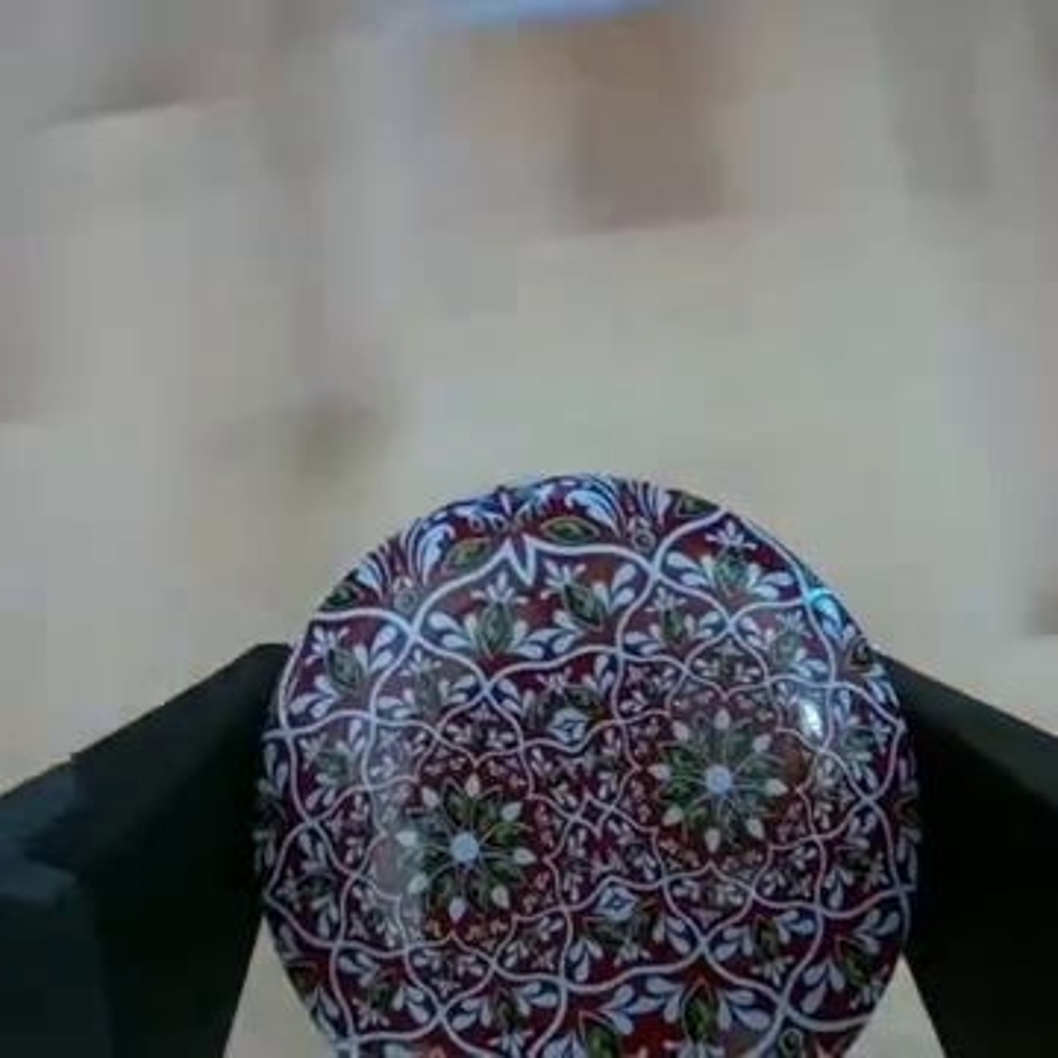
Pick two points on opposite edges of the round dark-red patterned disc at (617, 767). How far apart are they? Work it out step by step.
Physical size ~ 5.6 cm
Opposite edges: (263, 767), (912, 767)
Size in the image = 912 - 263 = 649 px
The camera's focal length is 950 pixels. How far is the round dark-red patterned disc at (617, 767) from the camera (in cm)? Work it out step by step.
Distance = focal length * physical size / size in the image = 950 * 5.6 / 649 = 8.2 cm
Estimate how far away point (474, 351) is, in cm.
26.6
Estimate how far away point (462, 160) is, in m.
0.276
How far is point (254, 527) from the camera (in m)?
0.271
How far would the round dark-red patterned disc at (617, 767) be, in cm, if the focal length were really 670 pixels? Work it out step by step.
Distance = focal length * physical size / size in the image = 670 * 5.6 / 649 = 5.8 cm
